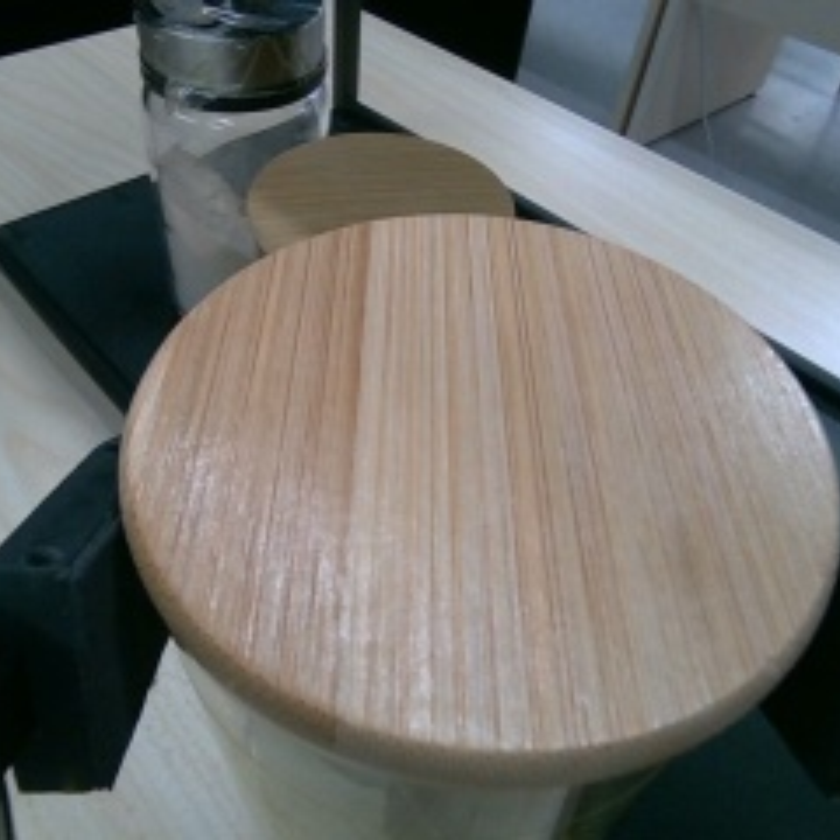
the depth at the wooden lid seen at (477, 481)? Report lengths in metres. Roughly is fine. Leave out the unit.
0.07

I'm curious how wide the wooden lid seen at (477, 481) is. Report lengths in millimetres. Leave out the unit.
67

